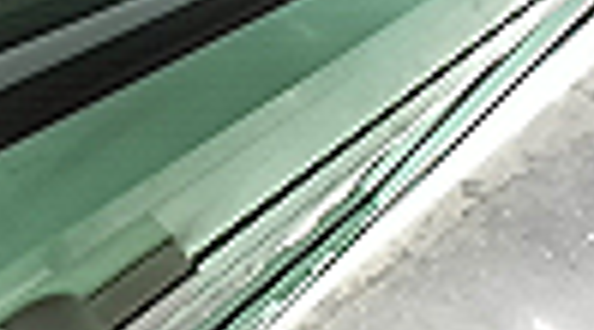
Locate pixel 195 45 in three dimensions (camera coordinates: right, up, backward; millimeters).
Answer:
(-28, 33, -144)

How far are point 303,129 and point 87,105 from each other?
10.5cm

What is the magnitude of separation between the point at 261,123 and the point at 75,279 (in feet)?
0.242

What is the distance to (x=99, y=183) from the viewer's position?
133 millimetres

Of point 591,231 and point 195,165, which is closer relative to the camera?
point 195,165

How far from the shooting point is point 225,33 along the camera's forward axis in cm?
14.7

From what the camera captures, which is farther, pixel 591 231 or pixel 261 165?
pixel 591 231

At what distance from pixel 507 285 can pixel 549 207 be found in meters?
0.201

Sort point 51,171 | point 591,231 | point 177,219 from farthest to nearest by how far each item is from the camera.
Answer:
1. point 591,231
2. point 177,219
3. point 51,171

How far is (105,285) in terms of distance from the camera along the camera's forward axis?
186 mm

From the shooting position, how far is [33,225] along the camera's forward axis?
122 millimetres

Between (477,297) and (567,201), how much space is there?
0.979 feet

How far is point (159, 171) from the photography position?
0.143m

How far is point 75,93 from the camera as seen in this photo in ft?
0.419

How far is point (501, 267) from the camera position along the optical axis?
1.357m

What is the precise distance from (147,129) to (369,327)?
5.203ft

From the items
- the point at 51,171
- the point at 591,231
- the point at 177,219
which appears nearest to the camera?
the point at 51,171

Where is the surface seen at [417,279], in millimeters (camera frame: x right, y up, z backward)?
(317, -309, -1552)

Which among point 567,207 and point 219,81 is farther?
point 567,207

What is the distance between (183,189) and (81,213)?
0.137 ft

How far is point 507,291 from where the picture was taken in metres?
1.334

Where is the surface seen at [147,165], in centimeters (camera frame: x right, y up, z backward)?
(-4.0, 0.0, -14.0)

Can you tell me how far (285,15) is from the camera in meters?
0.155
